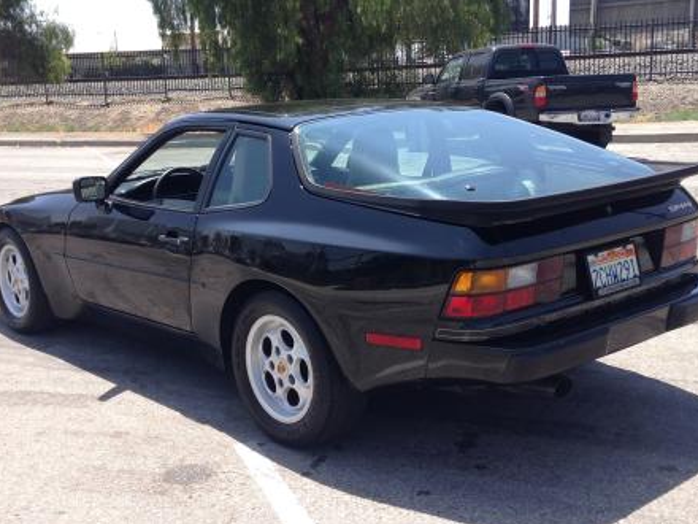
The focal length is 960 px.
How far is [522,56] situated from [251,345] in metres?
13.7

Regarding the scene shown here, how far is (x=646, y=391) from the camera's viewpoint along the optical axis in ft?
16.0

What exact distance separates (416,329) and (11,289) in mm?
3639

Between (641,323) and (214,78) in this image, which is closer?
(641,323)

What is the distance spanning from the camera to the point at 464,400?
486 cm

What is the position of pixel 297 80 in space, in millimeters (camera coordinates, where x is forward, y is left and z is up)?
(26238, 1408, 4956)

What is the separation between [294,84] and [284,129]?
2222 centimetres

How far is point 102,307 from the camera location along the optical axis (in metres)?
5.45

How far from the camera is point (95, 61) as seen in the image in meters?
44.0

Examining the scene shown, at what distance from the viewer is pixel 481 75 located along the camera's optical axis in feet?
55.1

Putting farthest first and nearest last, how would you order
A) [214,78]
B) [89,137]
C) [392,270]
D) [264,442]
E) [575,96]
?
[214,78] > [89,137] > [575,96] > [264,442] > [392,270]

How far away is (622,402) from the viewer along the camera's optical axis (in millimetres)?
4752

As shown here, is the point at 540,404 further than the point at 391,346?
Yes

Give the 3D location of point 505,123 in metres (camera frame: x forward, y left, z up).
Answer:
(5.12, -0.83, 0.73)

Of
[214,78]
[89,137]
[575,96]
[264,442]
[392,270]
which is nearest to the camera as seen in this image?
[392,270]

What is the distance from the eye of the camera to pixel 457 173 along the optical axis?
14.8ft

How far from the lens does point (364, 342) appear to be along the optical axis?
386cm

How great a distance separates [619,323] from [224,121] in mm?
2192

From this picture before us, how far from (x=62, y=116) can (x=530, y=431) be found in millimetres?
32045

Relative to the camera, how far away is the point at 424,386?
383 cm

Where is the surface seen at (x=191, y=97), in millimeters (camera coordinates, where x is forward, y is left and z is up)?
(33568, 5525, 5746)

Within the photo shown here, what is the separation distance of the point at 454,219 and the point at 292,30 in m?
21.8

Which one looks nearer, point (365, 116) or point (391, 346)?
point (391, 346)
